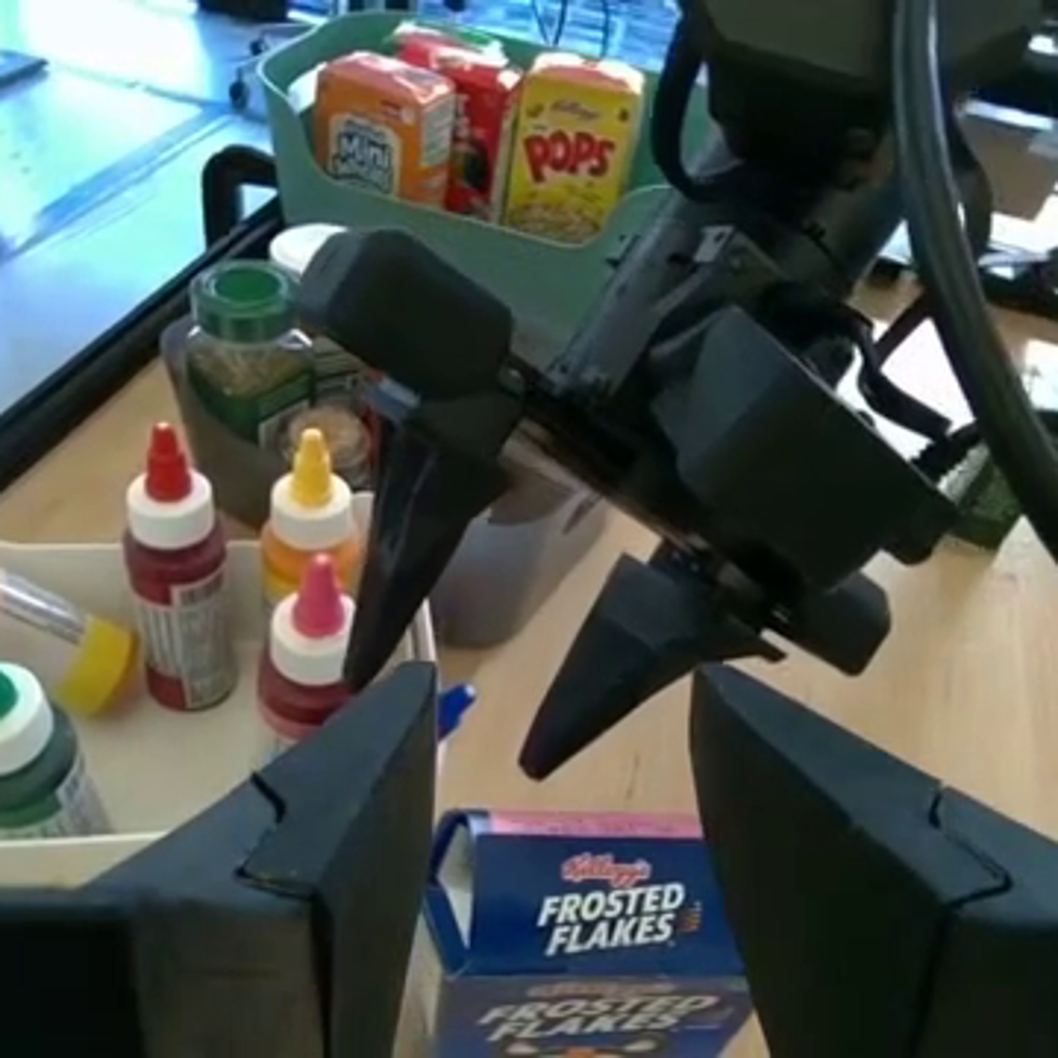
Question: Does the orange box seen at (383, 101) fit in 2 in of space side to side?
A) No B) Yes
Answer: A)

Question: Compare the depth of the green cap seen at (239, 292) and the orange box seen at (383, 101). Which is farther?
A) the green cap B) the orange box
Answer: B)

